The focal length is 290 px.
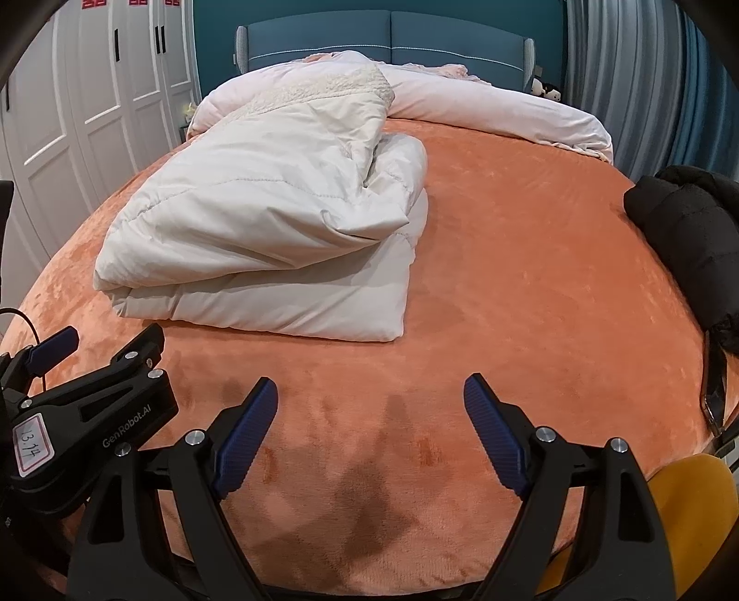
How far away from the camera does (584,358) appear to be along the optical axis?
19.5cm

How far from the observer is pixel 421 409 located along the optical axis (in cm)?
17.6

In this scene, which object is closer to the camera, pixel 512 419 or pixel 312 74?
pixel 512 419

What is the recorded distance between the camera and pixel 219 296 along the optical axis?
187mm

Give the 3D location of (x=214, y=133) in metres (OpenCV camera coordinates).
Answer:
(-0.149, -0.161, 0.210)

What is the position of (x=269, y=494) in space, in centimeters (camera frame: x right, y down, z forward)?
(-5.9, 11.6, 13.5)

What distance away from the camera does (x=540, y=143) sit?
0.756 m

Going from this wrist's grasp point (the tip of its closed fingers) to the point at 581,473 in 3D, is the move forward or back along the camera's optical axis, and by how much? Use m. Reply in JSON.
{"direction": "back", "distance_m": 0.075}

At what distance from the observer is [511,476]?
6.4cm

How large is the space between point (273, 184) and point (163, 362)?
0.574ft

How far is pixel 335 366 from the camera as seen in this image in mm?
199

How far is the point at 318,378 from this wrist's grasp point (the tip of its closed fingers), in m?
0.074

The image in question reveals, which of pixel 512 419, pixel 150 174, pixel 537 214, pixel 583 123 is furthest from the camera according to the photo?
pixel 583 123

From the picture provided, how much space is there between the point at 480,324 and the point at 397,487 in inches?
5.70

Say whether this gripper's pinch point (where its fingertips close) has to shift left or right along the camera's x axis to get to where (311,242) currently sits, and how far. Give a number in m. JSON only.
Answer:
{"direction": "left", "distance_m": 0.032}

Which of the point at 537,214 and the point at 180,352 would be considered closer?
the point at 180,352

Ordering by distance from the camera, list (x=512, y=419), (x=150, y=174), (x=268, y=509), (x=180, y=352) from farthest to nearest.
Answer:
1. (x=150, y=174)
2. (x=180, y=352)
3. (x=268, y=509)
4. (x=512, y=419)

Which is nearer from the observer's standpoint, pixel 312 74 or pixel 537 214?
pixel 537 214

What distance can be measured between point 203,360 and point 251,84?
40.75 inches

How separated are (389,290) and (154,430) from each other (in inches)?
6.79

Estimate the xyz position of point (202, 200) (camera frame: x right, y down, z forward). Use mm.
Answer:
(-101, -61, 144)

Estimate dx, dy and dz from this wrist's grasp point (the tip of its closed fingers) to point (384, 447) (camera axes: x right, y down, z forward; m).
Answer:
(0.009, 0.054, 0.030)

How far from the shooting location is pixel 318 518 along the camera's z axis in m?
0.127

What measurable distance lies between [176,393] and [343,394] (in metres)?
0.133

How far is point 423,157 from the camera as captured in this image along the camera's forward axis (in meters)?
0.239

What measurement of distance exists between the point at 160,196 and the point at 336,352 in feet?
0.579

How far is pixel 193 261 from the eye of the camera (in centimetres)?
15.6
